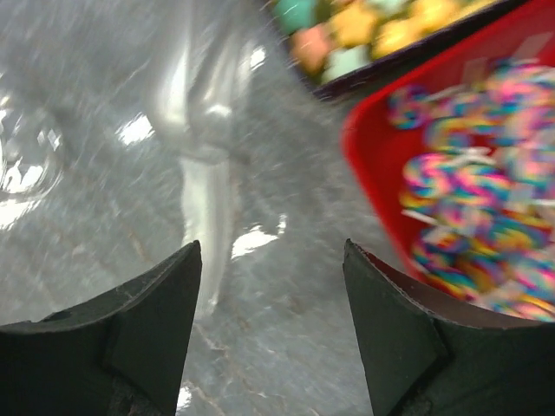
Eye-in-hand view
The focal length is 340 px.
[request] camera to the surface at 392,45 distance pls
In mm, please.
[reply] 184 mm
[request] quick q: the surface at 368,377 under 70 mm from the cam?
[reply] no
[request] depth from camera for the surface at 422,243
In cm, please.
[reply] 20.6 cm
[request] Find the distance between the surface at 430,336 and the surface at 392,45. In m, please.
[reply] 0.167 m
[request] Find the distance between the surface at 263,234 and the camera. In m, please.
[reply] 0.232 m
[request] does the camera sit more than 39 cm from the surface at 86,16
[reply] no
